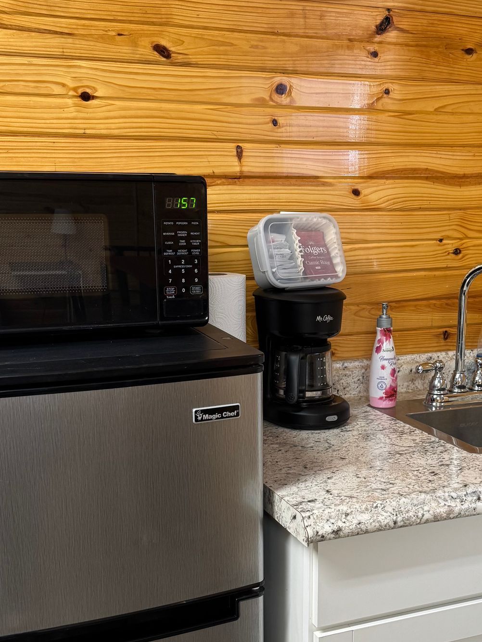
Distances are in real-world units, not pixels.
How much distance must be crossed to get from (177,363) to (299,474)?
34 centimetres

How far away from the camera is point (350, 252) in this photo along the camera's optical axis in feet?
6.23

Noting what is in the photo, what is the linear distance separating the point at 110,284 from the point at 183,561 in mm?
440

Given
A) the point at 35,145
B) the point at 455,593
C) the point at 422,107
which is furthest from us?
the point at 422,107

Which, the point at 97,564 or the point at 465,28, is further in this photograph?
the point at 465,28

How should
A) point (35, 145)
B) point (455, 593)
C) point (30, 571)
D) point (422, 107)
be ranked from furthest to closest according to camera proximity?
1. point (422, 107)
2. point (35, 145)
3. point (455, 593)
4. point (30, 571)

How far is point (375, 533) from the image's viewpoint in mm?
1261

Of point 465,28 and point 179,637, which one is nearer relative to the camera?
point 179,637

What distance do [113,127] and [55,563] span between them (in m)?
0.89

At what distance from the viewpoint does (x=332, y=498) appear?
126 centimetres

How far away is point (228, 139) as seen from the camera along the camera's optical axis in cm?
176

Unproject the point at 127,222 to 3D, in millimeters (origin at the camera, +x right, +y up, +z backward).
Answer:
(-175, 151, -1322)

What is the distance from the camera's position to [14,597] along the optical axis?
1.12 m

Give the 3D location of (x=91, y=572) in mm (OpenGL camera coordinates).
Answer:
(-209, -352, -1157)

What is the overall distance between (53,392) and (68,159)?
68 centimetres

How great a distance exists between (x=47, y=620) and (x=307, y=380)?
2.32 ft

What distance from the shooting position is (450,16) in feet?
6.34

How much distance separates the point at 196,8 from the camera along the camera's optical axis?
5.61ft

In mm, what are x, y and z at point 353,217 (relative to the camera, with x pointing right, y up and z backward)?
(255, 232, -1892)

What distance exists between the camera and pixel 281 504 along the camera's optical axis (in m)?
1.27

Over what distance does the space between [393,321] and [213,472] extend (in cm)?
88

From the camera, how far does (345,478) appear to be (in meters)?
1.36

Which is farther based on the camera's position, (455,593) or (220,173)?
(220,173)
